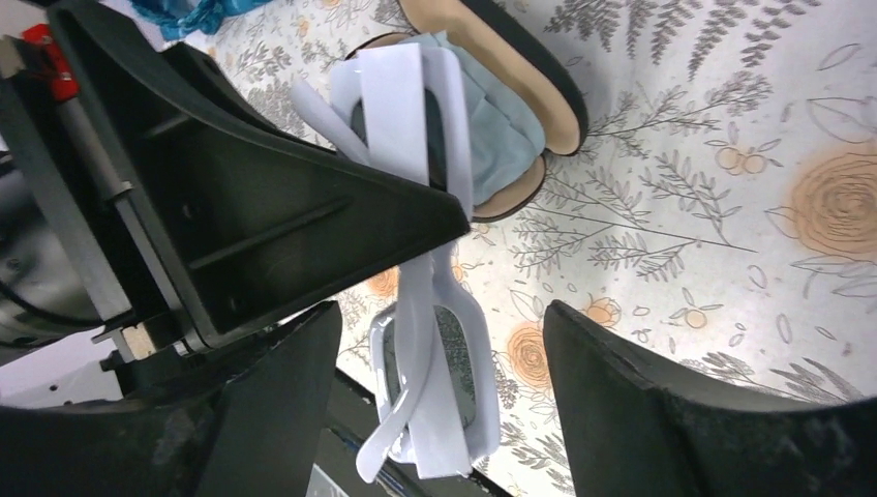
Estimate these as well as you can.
Q: how far the light blue cloth at pixel x=507, y=132 from gripper fingers
A: Roughly 13.9 centimeters.
